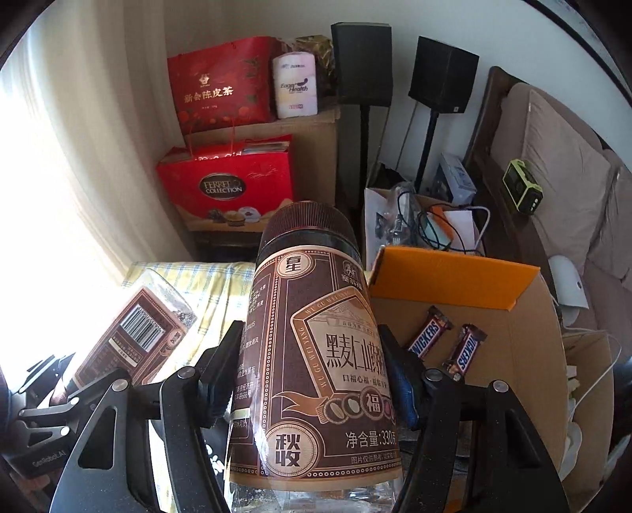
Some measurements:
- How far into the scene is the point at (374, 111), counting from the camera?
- That's 27.6 in.
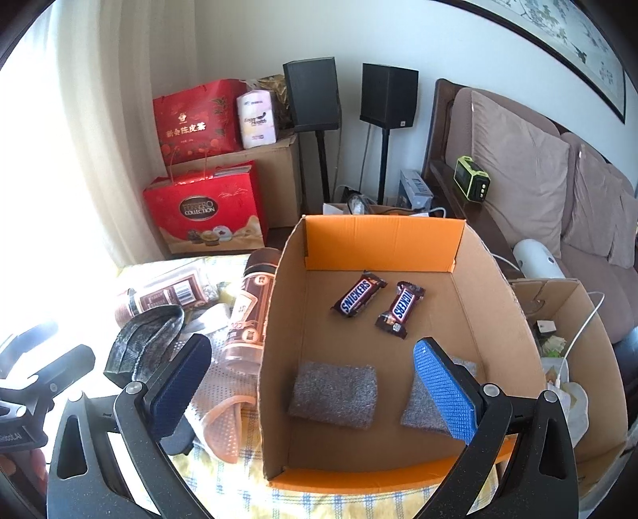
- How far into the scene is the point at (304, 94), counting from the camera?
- That's 22.0 in.
